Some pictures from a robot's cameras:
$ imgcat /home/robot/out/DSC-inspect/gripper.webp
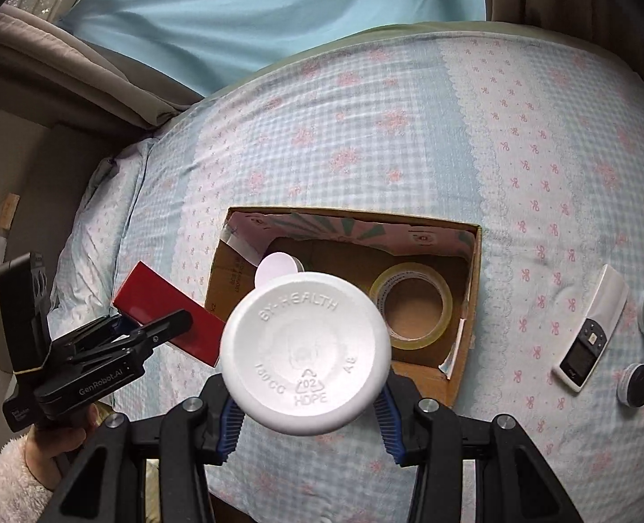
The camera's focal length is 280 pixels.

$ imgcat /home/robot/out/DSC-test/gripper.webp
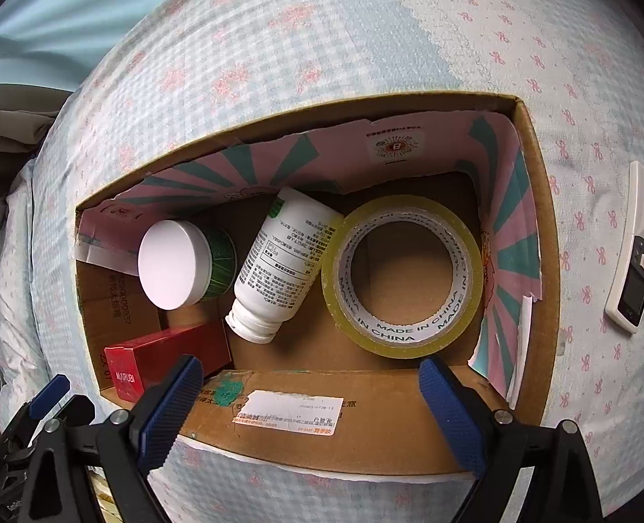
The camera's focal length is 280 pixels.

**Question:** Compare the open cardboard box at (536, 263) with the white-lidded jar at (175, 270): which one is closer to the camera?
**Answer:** open cardboard box

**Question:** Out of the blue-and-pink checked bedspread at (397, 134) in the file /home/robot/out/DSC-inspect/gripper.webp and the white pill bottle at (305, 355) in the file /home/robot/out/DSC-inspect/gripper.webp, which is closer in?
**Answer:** white pill bottle

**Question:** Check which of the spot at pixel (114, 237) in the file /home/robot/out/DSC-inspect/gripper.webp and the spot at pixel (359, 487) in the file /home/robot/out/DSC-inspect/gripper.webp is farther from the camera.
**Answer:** spot at pixel (114, 237) in the file /home/robot/out/DSC-inspect/gripper.webp

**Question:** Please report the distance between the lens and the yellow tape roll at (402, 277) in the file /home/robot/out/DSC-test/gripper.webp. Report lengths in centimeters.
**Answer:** 18.8

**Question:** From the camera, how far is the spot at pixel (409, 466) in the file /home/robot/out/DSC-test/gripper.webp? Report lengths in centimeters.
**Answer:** 9.8

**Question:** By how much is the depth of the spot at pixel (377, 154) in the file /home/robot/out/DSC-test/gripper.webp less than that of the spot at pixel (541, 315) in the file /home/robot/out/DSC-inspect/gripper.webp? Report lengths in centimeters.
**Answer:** 11.0

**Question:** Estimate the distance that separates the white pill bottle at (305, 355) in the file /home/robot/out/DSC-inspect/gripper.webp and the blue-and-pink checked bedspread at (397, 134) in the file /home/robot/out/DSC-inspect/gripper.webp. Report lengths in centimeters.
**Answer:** 40.2

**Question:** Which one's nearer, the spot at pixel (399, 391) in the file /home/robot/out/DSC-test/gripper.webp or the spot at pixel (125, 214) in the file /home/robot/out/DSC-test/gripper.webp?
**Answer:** spot at pixel (399, 391) in the file /home/robot/out/DSC-test/gripper.webp

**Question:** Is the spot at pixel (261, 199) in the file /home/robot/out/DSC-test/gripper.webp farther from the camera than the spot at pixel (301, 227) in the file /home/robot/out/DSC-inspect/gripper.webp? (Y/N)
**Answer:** N.

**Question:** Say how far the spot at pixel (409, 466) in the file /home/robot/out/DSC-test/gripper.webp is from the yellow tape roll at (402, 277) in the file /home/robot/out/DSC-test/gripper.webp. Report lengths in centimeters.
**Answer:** 12.5

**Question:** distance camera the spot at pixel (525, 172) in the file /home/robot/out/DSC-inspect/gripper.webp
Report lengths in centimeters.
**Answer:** 28.4

